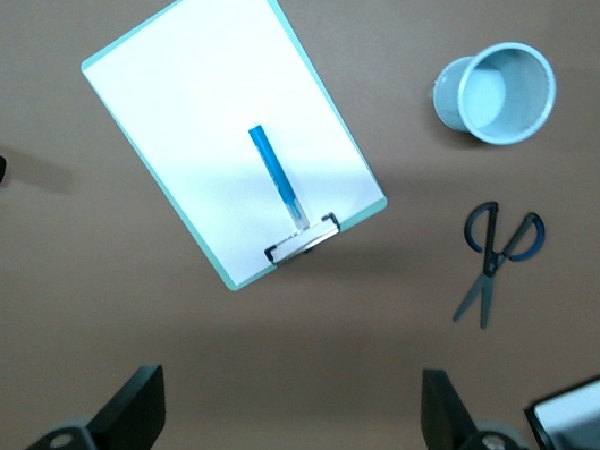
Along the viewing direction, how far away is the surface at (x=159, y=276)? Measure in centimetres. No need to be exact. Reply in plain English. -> It's about 55cm away.
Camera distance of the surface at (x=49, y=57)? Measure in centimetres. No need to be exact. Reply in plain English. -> I'd say 49cm.
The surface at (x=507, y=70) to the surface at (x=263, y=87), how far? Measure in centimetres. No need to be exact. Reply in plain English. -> Best guess: 26cm.
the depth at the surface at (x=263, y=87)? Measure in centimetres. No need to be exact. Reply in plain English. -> 49cm or so.
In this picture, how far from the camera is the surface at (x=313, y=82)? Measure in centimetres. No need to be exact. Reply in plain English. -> 48cm.
